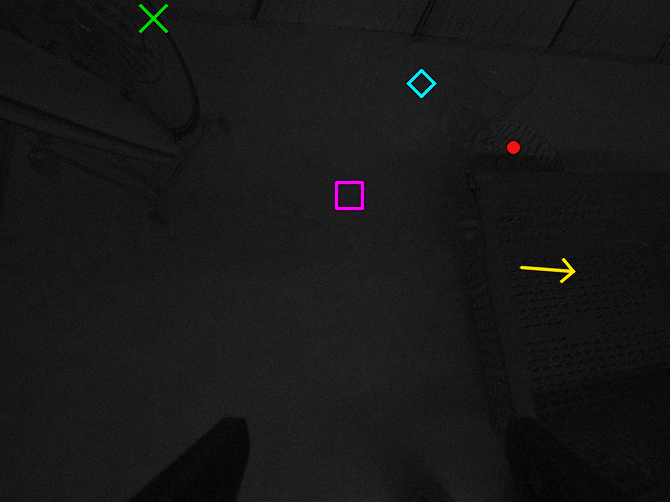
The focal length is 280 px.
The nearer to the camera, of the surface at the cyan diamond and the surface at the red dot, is the surface at the red dot.
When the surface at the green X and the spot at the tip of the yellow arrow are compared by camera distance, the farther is the spot at the tip of the yellow arrow.
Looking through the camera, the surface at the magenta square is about 32 cm away.
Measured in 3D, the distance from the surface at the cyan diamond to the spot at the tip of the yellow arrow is 30 cm.
